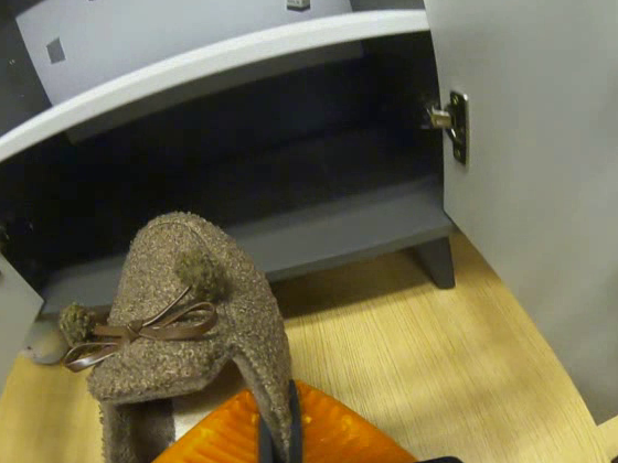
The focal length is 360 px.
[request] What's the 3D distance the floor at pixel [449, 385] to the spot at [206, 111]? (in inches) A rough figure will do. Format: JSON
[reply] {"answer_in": 21}
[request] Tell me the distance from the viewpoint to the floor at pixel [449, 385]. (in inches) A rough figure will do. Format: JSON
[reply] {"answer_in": 12}
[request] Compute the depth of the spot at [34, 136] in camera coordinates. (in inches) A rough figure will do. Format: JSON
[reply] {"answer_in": 8}
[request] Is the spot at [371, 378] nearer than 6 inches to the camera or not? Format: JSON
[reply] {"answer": false}
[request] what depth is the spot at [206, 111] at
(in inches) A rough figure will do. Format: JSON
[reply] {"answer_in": 19}
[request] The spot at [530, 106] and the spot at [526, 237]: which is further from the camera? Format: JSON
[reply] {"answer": "spot at [526, 237]"}
